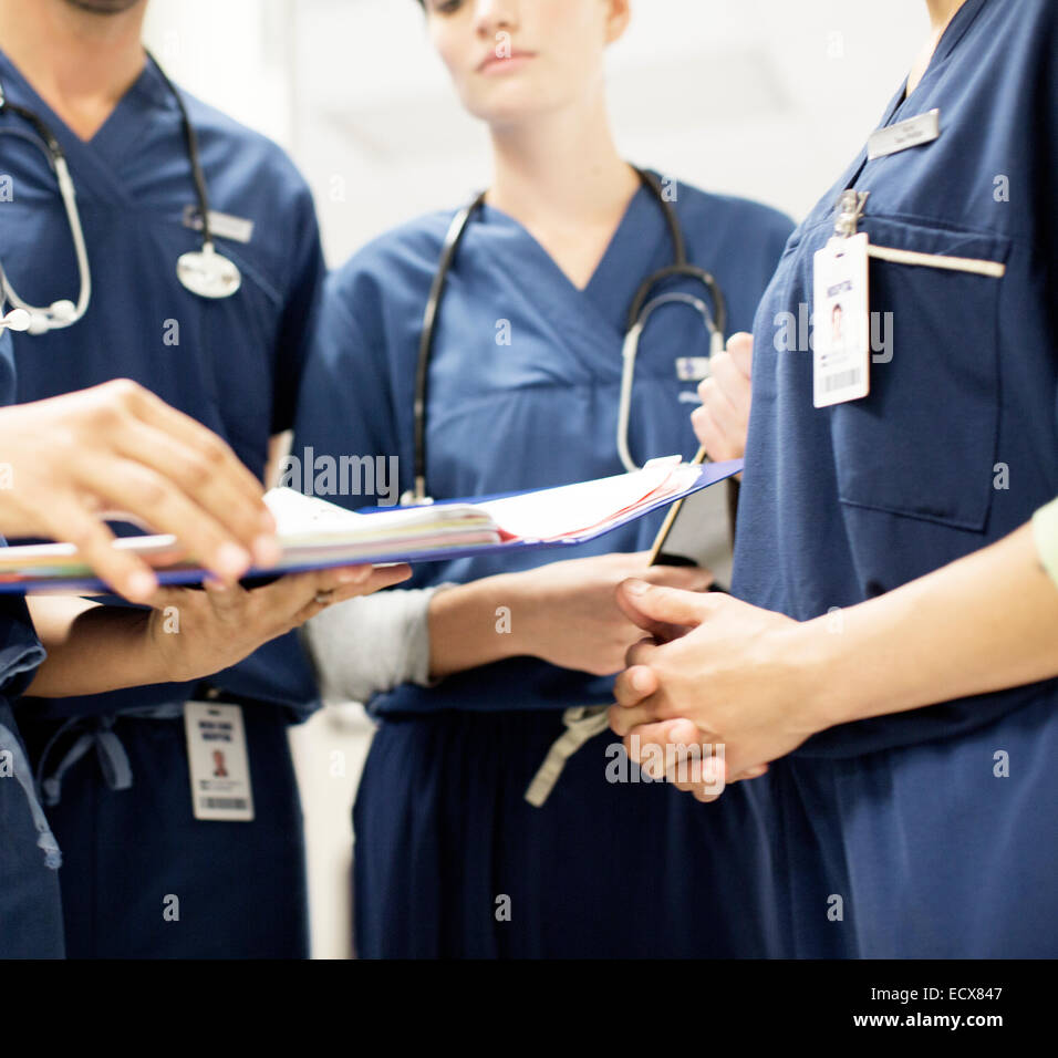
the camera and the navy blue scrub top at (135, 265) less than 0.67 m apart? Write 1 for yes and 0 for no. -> 0
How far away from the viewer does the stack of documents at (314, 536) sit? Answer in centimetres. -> The stack of documents at (314, 536) sits about 89 cm away.
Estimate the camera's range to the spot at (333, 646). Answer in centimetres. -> I'd estimate 149 cm.
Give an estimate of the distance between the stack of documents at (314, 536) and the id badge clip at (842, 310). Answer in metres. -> I'd say 0.33 m.
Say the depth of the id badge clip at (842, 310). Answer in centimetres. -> I'd say 103 cm.
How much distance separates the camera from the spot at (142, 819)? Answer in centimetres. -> Somewhere near 141 cm.
